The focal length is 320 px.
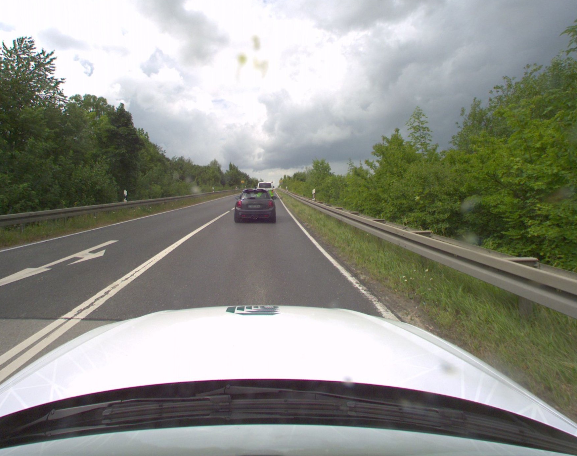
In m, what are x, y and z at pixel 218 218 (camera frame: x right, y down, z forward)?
(-3.36, -0.44, 14.88)

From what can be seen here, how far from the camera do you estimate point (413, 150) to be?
447 inches

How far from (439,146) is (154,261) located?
34.2ft

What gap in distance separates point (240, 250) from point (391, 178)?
6.30 m

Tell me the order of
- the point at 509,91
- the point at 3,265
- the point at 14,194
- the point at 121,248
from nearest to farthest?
the point at 3,265
the point at 121,248
the point at 14,194
the point at 509,91

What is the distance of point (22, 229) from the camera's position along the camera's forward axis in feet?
29.6

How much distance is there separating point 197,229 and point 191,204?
1528 centimetres

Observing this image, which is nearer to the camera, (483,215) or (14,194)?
(483,215)

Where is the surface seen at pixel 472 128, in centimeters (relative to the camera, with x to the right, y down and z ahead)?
(647, -354, 1199)

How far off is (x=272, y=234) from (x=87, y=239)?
18.0 feet

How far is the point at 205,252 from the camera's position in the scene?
288 inches

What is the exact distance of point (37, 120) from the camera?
59.6 ft

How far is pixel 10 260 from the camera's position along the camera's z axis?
611 centimetres

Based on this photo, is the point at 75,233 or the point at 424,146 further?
the point at 424,146

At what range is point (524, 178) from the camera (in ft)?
19.7

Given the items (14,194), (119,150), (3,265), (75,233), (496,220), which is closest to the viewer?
(3,265)

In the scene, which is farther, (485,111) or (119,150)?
(119,150)

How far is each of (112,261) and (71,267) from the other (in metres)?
0.75

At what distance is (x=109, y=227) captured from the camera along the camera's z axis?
11422mm

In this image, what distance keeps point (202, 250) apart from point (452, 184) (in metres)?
6.01

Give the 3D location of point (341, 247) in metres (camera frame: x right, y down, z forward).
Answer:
(1.20, 0.42, 7.95)

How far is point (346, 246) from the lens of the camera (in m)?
7.98

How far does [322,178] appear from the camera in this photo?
3054 centimetres
